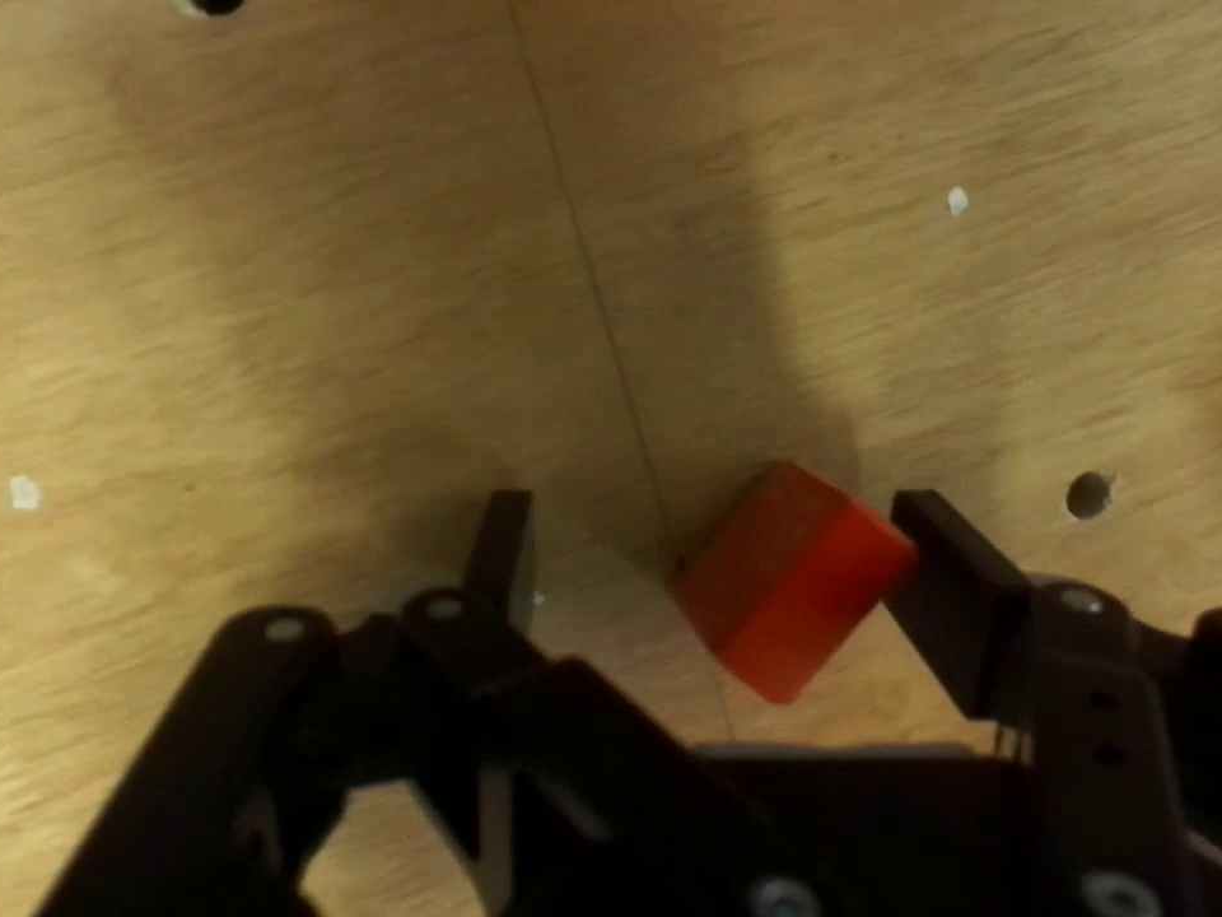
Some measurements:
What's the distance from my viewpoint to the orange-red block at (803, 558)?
5.5in
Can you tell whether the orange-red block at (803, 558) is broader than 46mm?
no
